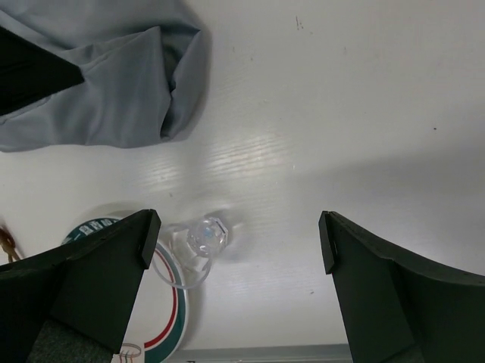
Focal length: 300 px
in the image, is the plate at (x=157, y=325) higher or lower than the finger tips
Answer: lower
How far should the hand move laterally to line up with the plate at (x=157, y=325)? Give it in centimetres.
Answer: 11.3 cm to the left
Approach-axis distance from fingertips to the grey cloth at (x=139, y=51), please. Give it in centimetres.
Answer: 22.2 cm
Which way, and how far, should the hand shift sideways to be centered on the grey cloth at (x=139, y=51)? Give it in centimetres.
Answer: 11.2 cm to the left
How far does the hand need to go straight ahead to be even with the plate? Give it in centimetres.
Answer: 1.8 cm
